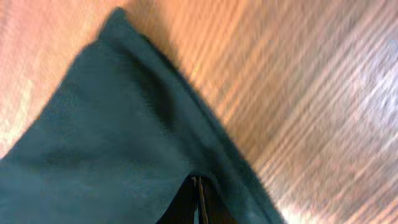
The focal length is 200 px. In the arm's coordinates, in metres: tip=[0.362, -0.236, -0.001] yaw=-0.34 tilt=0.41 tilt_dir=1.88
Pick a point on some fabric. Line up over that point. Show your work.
Fabric: at (94, 143)
Spot straight below the gripper: (201, 177)
Offset right in the image ≈ -0.068 m
Offset up in the image ≈ 0.012 m
Image right, in the arm's axes = (cos(yaw), sin(yaw)) = (cos(-0.34), sin(-0.34)) = (0.943, -0.333)
Image up, in the arm's axes = (-sin(yaw), cos(yaw)) = (0.333, 0.943)
Move = offset right × image right + offset up × image up = -0.068 × (0.943, -0.333) + 0.012 × (0.333, 0.943) = (-0.060, 0.034) m
Goal = tip + move = (0.362, -0.236) + (-0.060, 0.034) = (0.302, -0.202) m
Distance to move = √((-0.060)² + 0.034²) = 0.069 m
Lined up already (within 0.02 m)? 0.069 ≥ 0.02, so no
